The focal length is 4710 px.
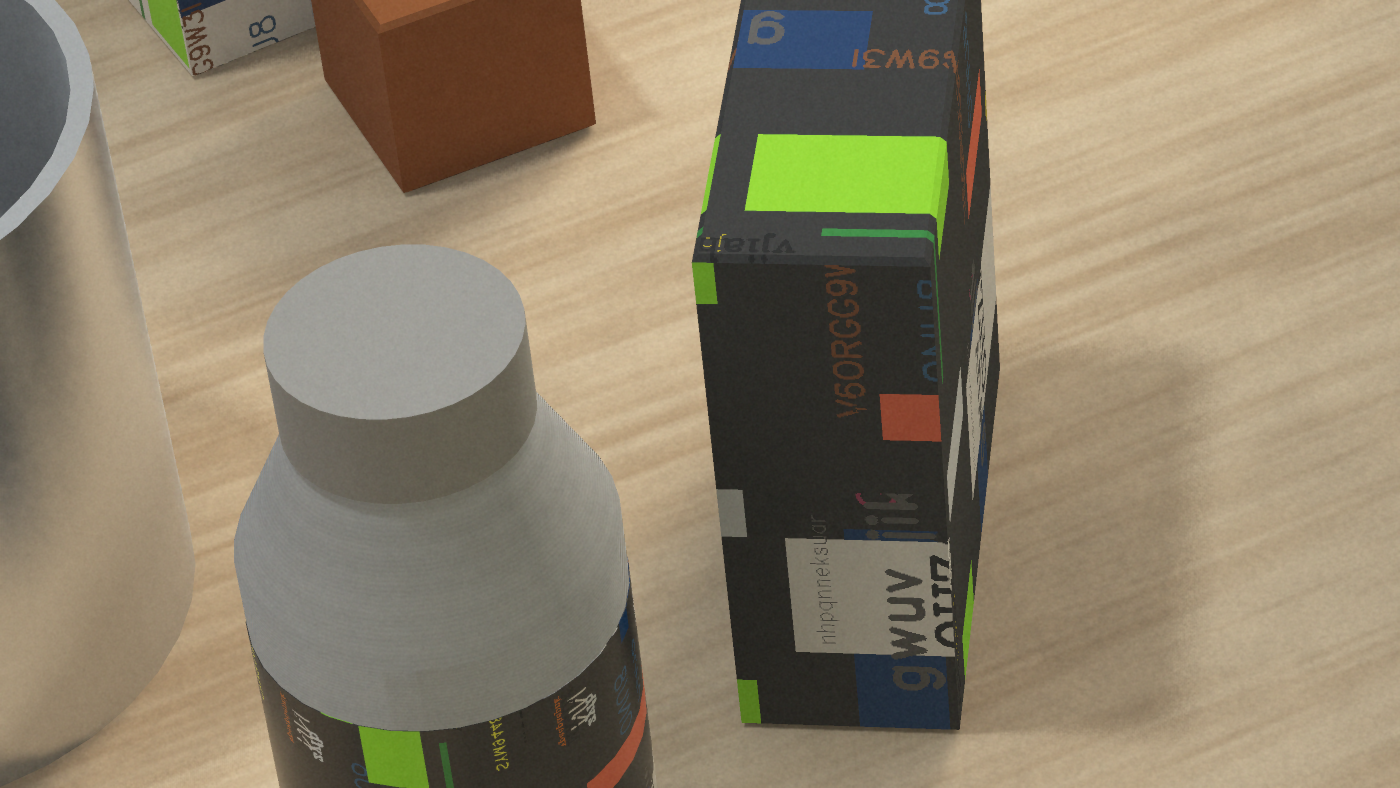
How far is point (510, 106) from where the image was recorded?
71.3 centimetres

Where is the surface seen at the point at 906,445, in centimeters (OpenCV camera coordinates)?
(2.6, 0.6, 58.8)

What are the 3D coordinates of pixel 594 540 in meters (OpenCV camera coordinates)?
(-0.012, 0.017, 0.547)

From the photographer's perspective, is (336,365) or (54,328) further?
(54,328)

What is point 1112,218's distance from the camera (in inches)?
27.46

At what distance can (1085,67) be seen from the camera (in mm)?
725

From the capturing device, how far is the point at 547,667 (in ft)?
1.789

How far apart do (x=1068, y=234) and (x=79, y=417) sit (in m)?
0.163

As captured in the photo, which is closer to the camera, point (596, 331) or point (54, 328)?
point (54, 328)

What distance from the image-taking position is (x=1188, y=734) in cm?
61.9

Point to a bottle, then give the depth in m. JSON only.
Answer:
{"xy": [433, 546], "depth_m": 0.535}

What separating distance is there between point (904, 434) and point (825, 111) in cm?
4.2

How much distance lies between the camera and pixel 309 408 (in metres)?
0.527

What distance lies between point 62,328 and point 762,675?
0.336ft

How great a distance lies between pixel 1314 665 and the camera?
2.055ft

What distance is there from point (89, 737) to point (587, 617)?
4.46 inches

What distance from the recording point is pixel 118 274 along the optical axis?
612mm
